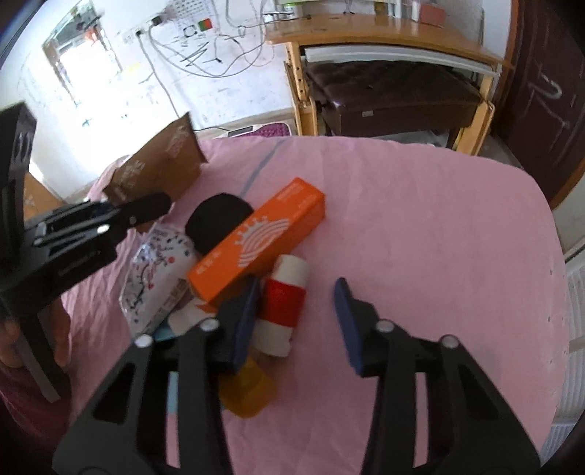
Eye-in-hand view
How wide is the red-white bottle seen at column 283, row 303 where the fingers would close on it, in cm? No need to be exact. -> 2 centimeters.
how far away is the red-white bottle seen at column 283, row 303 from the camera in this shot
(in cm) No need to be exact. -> 11 centimeters.
